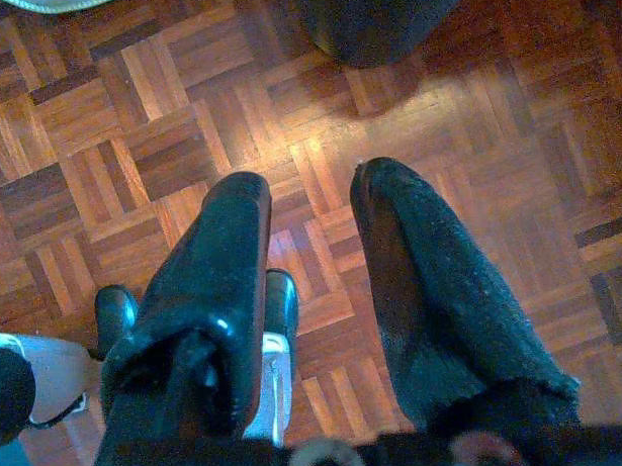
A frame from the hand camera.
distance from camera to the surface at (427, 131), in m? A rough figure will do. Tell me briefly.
Looking through the camera, the surface at (427, 131) is about 0.67 m away.
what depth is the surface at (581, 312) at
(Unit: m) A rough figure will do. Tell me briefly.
The camera sees the surface at (581, 312) at a depth of 0.70 m.
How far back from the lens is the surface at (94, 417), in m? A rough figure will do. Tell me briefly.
The surface at (94, 417) lies at roughly 0.72 m from the camera.
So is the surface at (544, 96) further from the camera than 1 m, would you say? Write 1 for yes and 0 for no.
0
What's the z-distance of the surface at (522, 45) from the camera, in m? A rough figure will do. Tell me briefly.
From the lens, the surface at (522, 45) is about 0.66 m away.
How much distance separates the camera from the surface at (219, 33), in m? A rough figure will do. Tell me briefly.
Measured from the camera, the surface at (219, 33) is 0.67 m away.
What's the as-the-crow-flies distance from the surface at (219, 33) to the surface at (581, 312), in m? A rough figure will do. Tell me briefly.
The Euclidean distance from the surface at (219, 33) to the surface at (581, 312) measures 0.77 m.
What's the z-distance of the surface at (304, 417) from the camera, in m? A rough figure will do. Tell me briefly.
The surface at (304, 417) lies at roughly 0.71 m from the camera.
